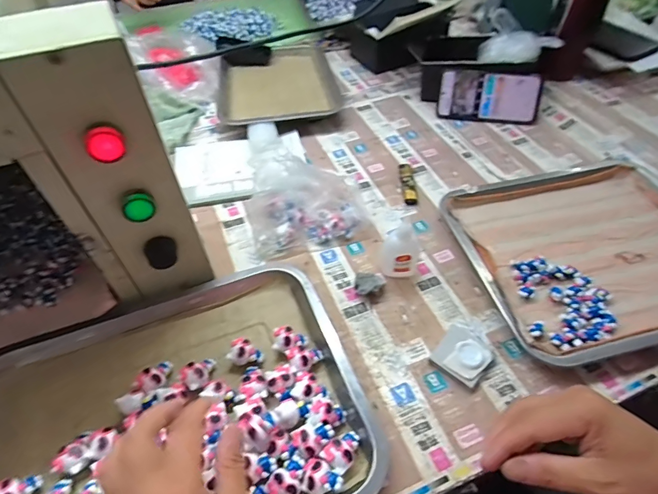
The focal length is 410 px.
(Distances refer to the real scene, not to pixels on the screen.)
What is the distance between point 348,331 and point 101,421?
9.98 inches

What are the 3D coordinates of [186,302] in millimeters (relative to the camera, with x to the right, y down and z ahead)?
(-163, 64, 465)

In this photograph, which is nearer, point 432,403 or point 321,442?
point 321,442

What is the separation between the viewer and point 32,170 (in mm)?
314

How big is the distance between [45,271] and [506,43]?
2.234ft

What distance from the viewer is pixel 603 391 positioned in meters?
0.391

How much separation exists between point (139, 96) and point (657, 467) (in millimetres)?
438

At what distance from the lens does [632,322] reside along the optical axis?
0.426 m

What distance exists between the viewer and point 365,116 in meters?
0.694

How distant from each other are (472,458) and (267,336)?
0.225 meters

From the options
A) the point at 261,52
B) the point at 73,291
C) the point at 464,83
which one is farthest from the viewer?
the point at 261,52

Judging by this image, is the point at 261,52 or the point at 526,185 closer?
the point at 526,185

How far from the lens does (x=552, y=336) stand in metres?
0.418

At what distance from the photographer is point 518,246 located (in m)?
0.523

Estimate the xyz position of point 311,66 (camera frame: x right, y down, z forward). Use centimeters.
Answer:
(-3.4, -34.6, 77.7)

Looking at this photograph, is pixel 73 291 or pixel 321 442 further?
pixel 73 291

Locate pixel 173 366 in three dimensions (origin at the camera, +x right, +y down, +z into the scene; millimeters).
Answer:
(-158, 121, 413)

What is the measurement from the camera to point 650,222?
512 mm

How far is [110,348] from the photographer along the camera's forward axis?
0.424 m

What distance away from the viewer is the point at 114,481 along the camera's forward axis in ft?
0.850

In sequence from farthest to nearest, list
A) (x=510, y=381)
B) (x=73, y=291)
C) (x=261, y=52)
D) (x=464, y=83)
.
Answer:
(x=261, y=52), (x=464, y=83), (x=73, y=291), (x=510, y=381)

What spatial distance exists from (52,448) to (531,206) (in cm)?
59.8

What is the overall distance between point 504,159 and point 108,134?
51.6cm
